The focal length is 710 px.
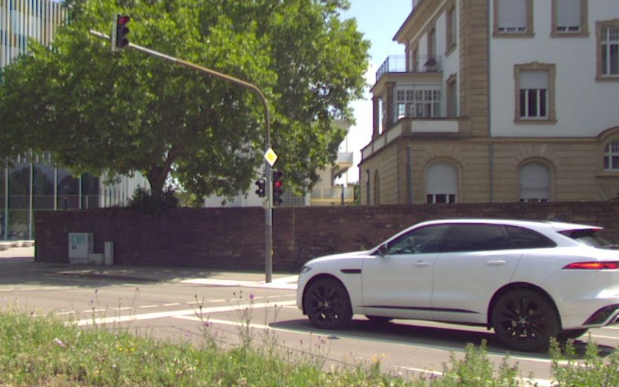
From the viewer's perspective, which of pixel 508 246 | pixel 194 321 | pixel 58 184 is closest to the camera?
pixel 508 246

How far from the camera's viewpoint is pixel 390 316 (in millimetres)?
10395

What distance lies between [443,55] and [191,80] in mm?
22792

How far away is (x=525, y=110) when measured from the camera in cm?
4344

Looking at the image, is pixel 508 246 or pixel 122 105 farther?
pixel 122 105

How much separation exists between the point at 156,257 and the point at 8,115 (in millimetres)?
7938

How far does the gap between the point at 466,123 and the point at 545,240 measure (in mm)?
29105

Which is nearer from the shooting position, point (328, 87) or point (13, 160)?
point (13, 160)

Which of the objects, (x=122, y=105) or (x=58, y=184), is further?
(x=58, y=184)

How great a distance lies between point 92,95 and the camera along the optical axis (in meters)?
23.9

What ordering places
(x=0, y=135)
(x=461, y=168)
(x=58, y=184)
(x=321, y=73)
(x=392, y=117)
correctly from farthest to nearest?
(x=58, y=184) → (x=392, y=117) → (x=461, y=168) → (x=321, y=73) → (x=0, y=135)

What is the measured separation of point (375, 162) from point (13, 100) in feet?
81.0

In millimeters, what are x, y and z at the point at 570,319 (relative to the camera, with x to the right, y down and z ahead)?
(3081, 1471, 8967)

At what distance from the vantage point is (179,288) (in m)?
19.7

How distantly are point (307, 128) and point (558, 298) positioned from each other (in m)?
26.5

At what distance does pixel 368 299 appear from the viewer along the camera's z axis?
34.1ft

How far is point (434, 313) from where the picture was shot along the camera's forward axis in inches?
388

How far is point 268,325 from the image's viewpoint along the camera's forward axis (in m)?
10.9

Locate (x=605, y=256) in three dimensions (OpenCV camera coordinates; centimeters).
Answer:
(347, 74, 899)

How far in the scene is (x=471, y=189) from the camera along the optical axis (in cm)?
3742

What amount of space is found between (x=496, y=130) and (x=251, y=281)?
1990cm

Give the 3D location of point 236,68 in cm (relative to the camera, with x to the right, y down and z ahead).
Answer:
(-225, -366, 2145)

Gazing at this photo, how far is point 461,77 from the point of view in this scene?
38.3 m
